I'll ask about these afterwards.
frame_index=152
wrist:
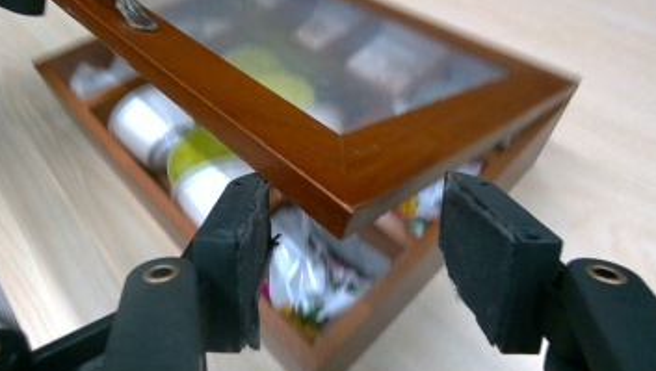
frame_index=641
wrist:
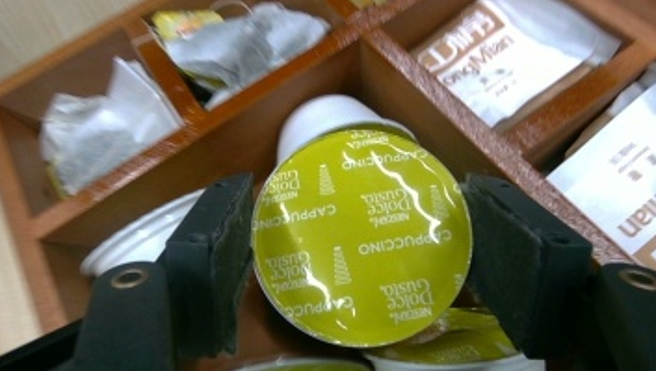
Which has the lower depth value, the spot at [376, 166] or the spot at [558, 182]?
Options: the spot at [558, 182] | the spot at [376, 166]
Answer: the spot at [376, 166]
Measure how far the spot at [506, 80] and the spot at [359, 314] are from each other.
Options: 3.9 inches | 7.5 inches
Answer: 3.9 inches
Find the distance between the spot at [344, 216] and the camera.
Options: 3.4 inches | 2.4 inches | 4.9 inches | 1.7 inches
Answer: 3.4 inches
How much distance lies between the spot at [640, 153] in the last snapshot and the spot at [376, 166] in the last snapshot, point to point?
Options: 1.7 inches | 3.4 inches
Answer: 3.4 inches
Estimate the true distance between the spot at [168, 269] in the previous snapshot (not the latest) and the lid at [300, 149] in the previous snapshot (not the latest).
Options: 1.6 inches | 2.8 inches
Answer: 1.6 inches
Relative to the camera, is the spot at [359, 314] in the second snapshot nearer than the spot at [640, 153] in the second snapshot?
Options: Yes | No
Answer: Yes
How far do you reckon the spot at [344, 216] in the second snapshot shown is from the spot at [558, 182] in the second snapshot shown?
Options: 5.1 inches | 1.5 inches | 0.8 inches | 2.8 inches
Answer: 2.8 inches
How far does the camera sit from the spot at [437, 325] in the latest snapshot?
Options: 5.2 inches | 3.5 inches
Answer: 3.5 inches
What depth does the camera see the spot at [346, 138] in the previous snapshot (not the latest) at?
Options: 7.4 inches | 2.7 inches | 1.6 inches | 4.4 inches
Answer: 4.4 inches
